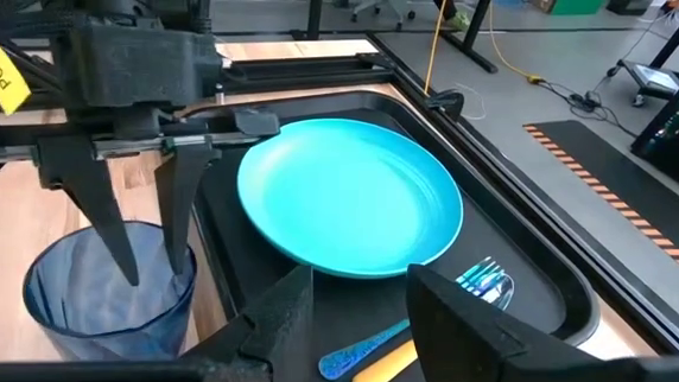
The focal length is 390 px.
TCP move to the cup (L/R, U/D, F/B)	left by 6.1 inches, down by 3.2 inches, forward by 4.3 inches
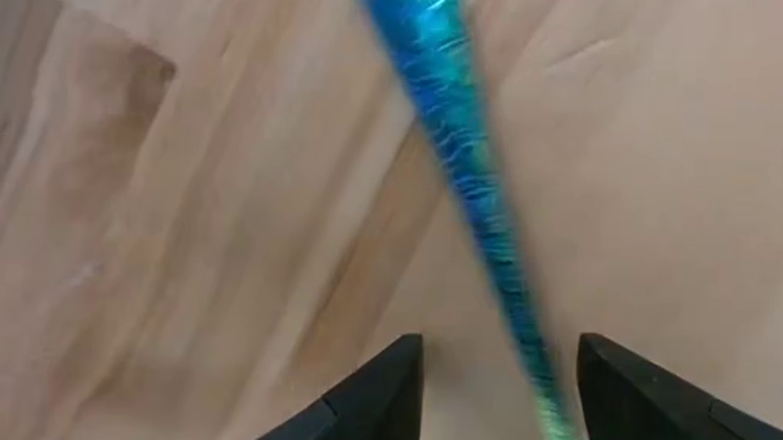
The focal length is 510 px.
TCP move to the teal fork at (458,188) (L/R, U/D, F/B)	left by 0.4 inches, up by 1.3 inches, forward by 0.5 inches
